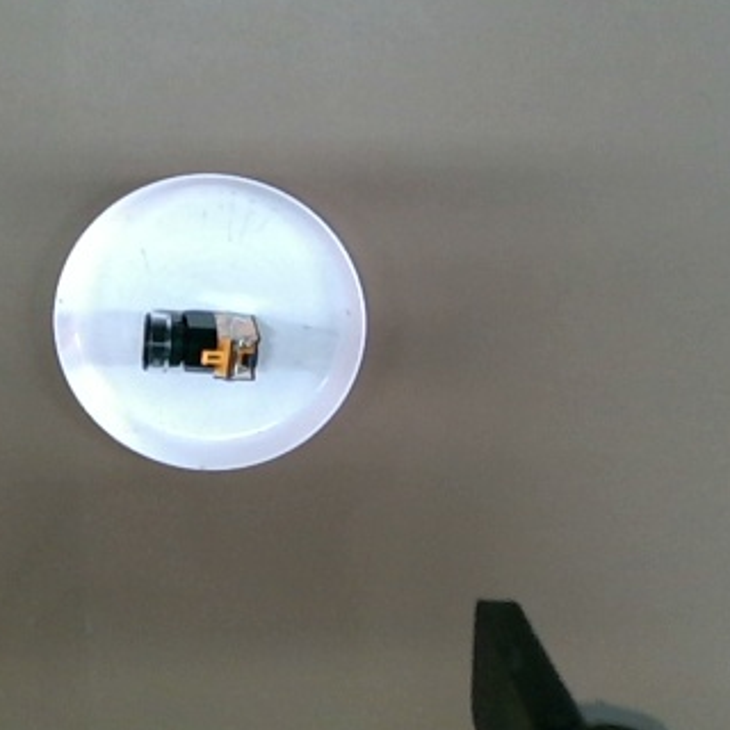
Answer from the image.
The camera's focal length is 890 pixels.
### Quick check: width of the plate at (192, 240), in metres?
0.184

